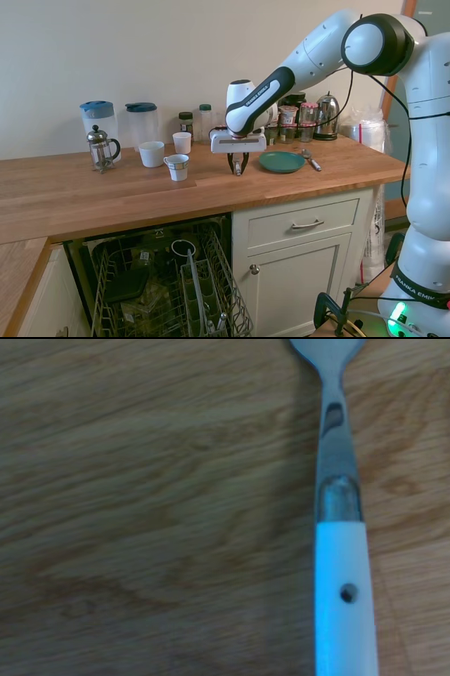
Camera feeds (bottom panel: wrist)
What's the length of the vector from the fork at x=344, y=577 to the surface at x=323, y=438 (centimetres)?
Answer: Approx. 4.2 cm.
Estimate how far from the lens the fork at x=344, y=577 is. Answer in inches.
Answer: Approx. 5.8 in.
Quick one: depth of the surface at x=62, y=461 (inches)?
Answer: Approx. 6.5 in.
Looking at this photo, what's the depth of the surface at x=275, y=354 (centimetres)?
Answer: Approx. 17.4 cm.
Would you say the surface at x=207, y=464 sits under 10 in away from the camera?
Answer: Yes.
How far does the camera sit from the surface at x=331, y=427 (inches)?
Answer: Approx. 6.3 in.
